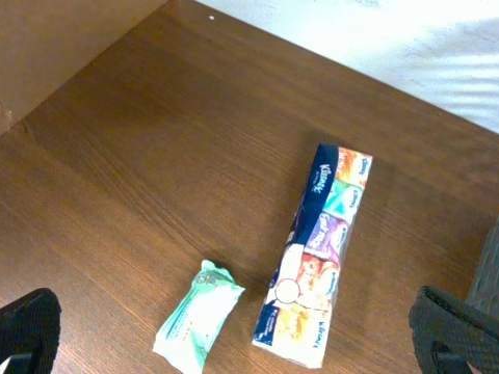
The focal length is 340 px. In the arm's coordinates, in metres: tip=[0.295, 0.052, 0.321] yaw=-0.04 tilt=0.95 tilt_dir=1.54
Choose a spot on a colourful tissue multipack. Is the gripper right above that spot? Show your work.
Colourful tissue multipack: pixel (296, 310)
Going straight down, the gripper lands at: (248, 354)
Offset right in the image: about 0.051 m
Offset up in the image: about 0.041 m
Image right, in the arm's axes = (cos(yaw), sin(yaw)) = (cos(-0.04), sin(-0.04)) = (0.999, -0.040)
Image up, in the arm's axes = (-sin(yaw), cos(yaw)) = (0.040, 0.999)
Move = offset right * image right + offset up * image up = 0.051 * (0.999, -0.040) + 0.041 * (0.040, 0.999) = (0.053, 0.039) m
Goal = tip + move = (0.295, 0.052) + (0.053, 0.039) = (0.348, 0.091) m
Length of the move = sqrt(0.053^2 + 0.039^2) = 0.066 m
Lined up (within 0.02 m)? 0.066 >= 0.02, so no
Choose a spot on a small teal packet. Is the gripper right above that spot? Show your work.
Small teal packet: pixel (188, 331)
Going straight down, the gripper lands at: (248, 354)
Offset right in the image: about -0.064 m
Offset up in the image: about 0.019 m
Image right, in the arm's axes = (cos(yaw), sin(yaw)) = (cos(-0.04), sin(-0.04)) = (0.999, -0.040)
Image up, in the arm's axes = (-sin(yaw), cos(yaw)) = (0.040, 0.999)
Move = offset right * image right + offset up * image up = -0.064 * (0.999, -0.040) + 0.019 * (0.040, 0.999) = (-0.063, 0.022) m
Goal = tip + move = (0.295, 0.052) + (-0.063, 0.022) = (0.232, 0.074) m
Length of the move = sqrt((-0.063)^2 + 0.022^2) = 0.067 m
Lined up (within 0.02 m)? 0.067 >= 0.02, so no
